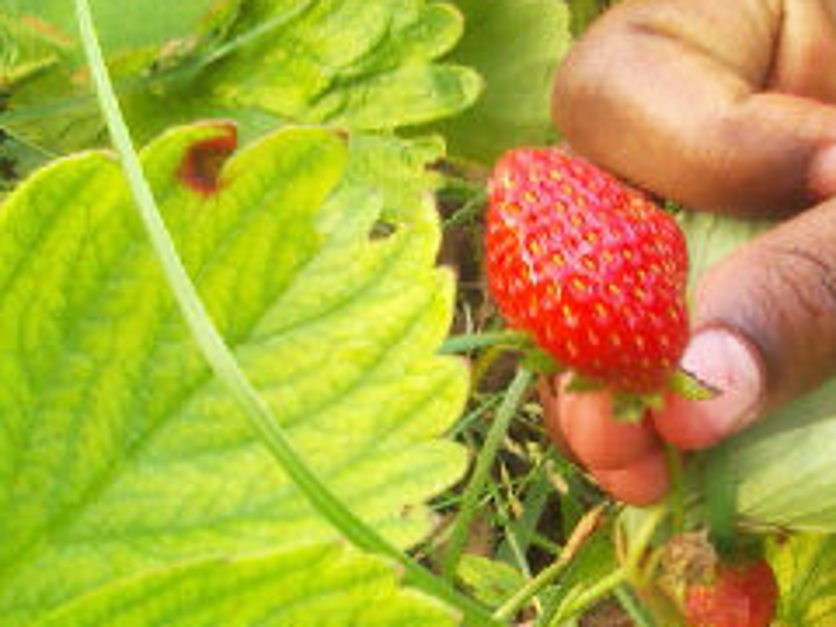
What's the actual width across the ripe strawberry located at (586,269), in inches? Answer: 1.1 inches wide.
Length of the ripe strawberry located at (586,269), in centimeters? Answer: close to 3.9 centimeters
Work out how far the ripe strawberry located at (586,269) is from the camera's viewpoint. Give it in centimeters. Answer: Close to 41.7 centimeters.
